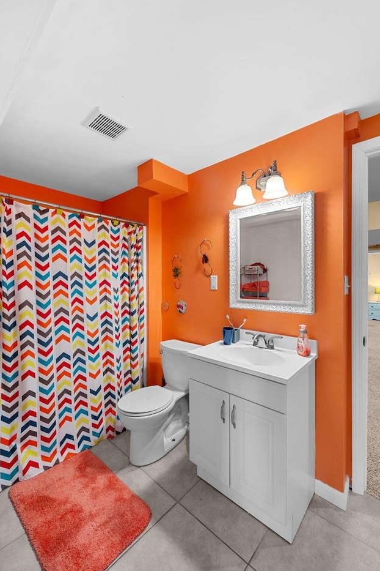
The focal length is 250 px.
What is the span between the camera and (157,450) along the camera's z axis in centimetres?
188

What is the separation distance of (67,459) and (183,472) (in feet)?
2.96

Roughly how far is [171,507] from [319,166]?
2.24 m

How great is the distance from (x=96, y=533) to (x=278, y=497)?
0.98 meters

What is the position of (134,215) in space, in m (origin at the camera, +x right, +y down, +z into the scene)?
(-0.59, -0.75, 2.73)

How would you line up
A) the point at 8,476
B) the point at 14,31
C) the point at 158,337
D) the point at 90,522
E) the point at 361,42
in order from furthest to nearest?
the point at 158,337 > the point at 8,476 > the point at 90,522 > the point at 361,42 > the point at 14,31

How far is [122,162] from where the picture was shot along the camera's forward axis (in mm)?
2125

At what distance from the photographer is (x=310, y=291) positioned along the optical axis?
161 cm

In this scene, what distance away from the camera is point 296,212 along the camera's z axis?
168 centimetres

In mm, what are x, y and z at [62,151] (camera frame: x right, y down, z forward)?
(-975, -1019, 1936)

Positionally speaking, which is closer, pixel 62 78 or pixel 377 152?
pixel 62 78

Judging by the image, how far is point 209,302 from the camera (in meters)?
2.21

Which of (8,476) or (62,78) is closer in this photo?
(62,78)

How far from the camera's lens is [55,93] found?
1.34m

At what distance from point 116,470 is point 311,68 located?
8.69 ft

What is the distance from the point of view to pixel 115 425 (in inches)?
88.2

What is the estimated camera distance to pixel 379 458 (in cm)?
189

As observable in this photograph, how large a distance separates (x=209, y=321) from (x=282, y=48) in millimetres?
1761

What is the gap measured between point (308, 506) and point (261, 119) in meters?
2.36

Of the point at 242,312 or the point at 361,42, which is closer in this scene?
the point at 361,42

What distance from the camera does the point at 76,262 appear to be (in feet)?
6.74

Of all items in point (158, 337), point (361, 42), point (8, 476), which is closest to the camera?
point (361, 42)

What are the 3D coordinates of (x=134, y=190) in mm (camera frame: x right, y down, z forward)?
(-590, -1011, 2712)
